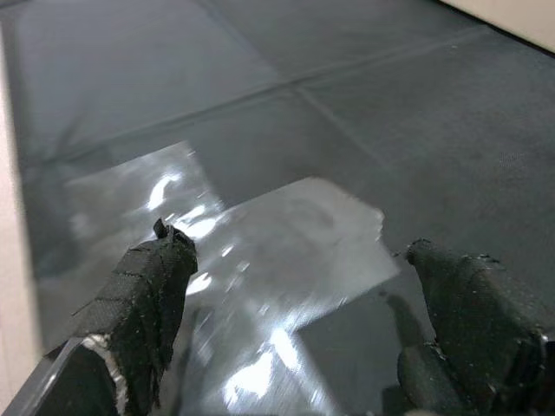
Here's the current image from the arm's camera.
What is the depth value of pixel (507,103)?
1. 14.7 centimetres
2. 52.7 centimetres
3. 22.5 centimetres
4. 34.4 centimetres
3. 22.5 centimetres
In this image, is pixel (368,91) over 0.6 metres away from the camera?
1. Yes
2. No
2. No
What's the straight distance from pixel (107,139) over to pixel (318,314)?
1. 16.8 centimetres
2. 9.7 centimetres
1. 16.8 centimetres
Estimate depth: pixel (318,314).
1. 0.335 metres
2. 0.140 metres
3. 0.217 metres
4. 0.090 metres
2. 0.140 metres
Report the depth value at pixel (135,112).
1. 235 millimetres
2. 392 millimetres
1. 235 millimetres
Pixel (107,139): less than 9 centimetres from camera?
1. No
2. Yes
1. No
